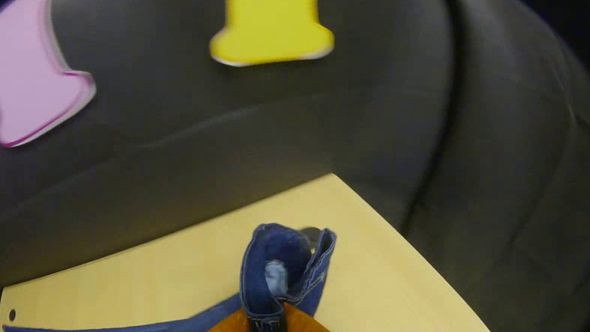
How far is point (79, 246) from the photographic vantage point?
322 mm

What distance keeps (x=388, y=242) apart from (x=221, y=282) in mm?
297

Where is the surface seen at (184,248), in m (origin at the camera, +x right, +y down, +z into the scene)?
(-0.207, 0.172, 0.390)

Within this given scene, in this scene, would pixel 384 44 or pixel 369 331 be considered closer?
pixel 369 331

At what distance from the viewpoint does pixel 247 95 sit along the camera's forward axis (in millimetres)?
340

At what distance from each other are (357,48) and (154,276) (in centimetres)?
57.8

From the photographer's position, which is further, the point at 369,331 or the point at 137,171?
the point at 137,171

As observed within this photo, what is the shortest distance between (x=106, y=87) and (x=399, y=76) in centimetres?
50.5

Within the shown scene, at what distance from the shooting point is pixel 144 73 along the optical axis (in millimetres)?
247

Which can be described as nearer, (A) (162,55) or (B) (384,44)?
(A) (162,55)

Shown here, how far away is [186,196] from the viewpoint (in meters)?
0.408

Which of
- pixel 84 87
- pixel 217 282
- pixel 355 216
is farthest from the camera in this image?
pixel 355 216

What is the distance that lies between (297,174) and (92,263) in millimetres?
520

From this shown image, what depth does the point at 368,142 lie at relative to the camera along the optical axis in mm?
513

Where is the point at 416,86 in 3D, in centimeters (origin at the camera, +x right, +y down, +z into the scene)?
(27.4, -21.0, 46.4)

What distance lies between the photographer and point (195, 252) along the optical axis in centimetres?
38.3

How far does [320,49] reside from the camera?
33.4 cm

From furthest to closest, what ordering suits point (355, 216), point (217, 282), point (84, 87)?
point (355, 216), point (217, 282), point (84, 87)

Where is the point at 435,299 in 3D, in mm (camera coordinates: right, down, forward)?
(225, 215, 266)

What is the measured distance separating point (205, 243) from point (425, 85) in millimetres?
609

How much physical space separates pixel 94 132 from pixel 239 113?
223 millimetres

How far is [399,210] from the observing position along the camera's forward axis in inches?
23.56

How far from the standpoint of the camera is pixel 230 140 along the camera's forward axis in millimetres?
382
